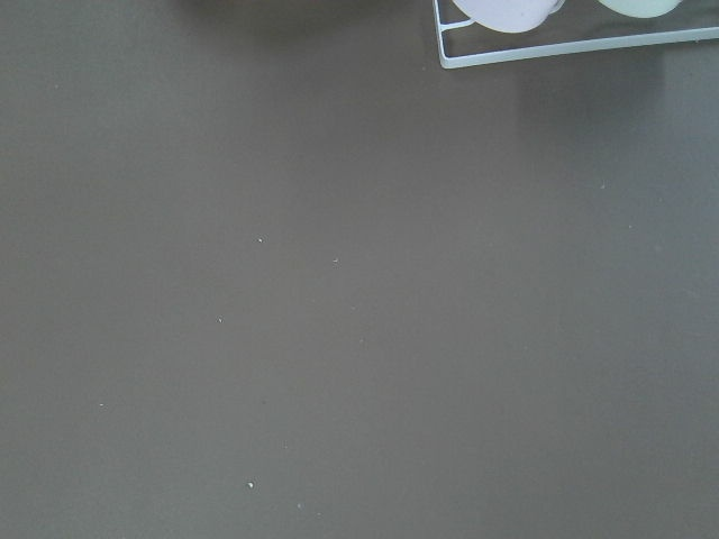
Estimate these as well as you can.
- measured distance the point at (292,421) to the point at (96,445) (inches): 5.8
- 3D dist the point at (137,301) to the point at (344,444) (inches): 7.3
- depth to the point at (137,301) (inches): 15.3
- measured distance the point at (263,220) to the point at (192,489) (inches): 7.9
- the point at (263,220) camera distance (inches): 15.2
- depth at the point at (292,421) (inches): 14.7
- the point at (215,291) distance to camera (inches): 15.2
